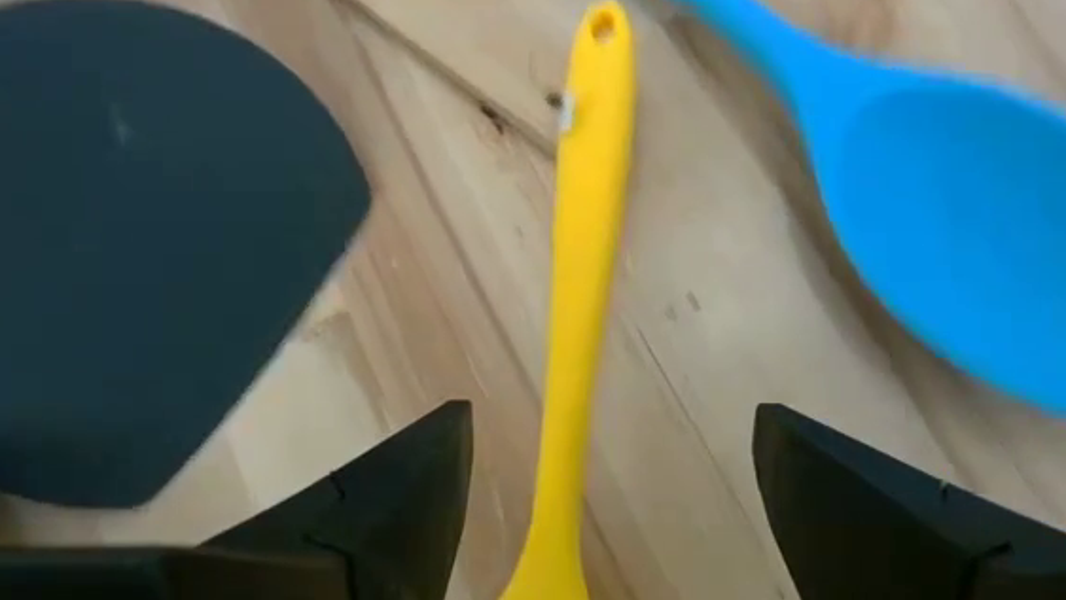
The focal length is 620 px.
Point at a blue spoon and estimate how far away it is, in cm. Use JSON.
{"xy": [972, 245], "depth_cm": 12.9}
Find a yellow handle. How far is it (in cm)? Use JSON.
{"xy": [586, 264], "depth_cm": 13.9}
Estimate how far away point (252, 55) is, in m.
0.16
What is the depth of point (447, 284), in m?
0.16
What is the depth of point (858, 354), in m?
0.14
